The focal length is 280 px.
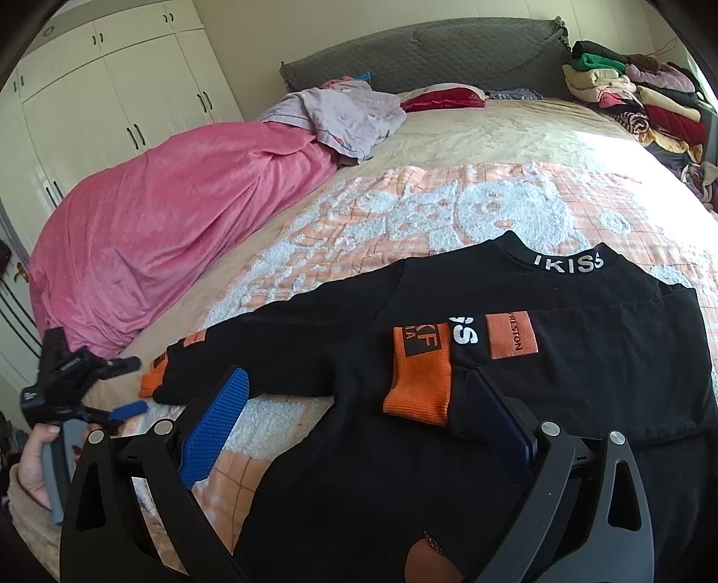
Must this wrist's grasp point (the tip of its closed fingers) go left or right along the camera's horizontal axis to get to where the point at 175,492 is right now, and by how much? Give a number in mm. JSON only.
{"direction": "left", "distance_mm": 44}

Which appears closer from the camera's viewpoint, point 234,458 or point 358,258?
point 234,458

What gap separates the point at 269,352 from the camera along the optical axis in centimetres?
27.8

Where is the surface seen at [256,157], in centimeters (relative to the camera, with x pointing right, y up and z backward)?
(-22.1, 30.1, -52.7)

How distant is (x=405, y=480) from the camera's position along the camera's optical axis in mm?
152

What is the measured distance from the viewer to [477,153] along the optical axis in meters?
0.563

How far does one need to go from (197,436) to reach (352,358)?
0.170 m

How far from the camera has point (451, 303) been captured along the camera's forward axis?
0.823 ft

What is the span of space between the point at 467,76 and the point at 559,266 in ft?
5.862

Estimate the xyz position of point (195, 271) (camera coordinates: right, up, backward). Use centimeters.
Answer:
(-33.3, 4.8, -49.9)

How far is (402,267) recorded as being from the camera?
0.995 feet

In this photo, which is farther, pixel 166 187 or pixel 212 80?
pixel 212 80

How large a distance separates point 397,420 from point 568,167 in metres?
0.608

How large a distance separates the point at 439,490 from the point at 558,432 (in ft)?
0.382

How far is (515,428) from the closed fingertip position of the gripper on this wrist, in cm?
7.8

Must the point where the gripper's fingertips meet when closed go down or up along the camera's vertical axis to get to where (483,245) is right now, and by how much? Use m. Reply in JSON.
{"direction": "up", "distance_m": 0.091}

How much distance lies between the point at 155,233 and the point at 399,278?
45.7 cm

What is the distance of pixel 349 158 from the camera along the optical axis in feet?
2.327

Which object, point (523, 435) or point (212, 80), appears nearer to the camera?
point (523, 435)

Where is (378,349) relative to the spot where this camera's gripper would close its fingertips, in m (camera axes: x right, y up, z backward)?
(0.018, -0.013, -0.112)

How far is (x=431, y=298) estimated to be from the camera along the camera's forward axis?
26.2 cm

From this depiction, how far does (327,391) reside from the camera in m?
0.230

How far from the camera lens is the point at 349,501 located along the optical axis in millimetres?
146

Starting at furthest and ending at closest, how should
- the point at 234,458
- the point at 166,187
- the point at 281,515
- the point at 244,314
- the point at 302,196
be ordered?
the point at 302,196
the point at 166,187
the point at 244,314
the point at 234,458
the point at 281,515

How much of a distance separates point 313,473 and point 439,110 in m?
1.473

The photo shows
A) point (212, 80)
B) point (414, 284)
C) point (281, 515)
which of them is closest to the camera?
point (281, 515)

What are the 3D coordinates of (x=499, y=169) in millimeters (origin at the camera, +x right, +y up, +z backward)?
(283, 248, -457)
